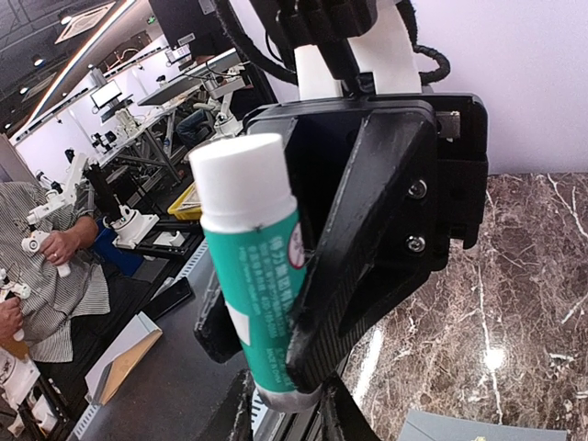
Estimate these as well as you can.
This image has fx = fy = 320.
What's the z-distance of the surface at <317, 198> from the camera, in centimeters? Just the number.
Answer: 12.2
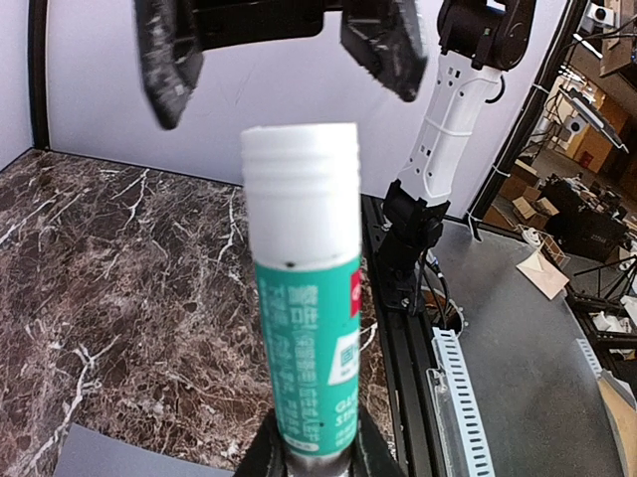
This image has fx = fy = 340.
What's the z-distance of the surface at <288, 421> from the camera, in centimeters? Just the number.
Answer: 6.6
